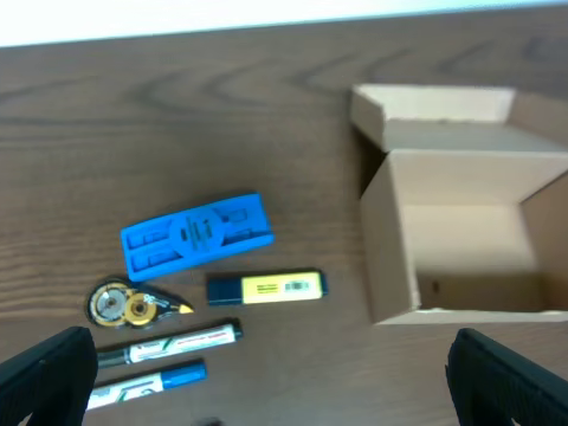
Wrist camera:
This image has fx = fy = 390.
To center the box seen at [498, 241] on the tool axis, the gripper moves 250 mm right and 138 mm down.
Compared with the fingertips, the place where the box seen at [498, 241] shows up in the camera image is higher.
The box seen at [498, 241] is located 406 mm from the end effector's fingertips.
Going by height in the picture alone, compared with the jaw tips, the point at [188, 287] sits higher.
